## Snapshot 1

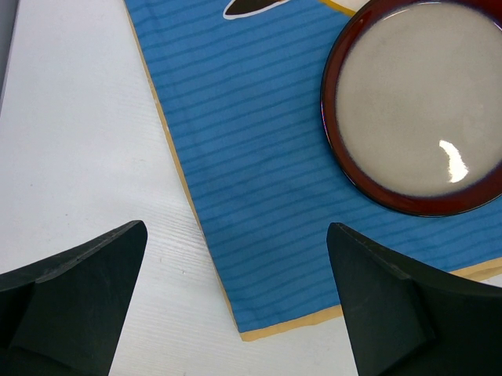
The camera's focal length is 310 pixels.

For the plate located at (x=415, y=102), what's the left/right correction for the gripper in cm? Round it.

Right: 16 cm.

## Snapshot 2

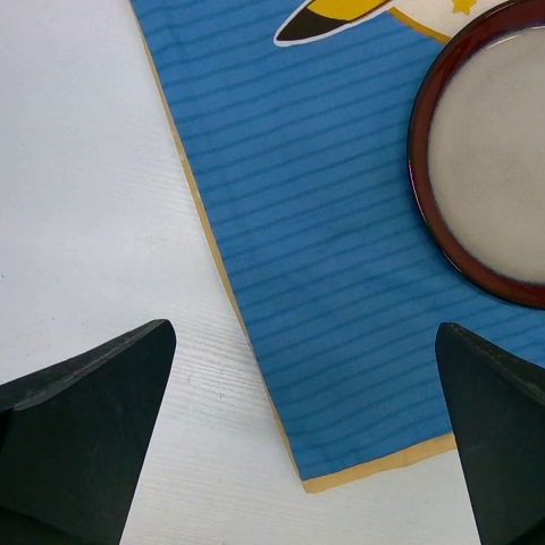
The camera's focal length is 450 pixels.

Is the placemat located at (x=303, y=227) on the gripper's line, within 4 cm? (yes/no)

No.

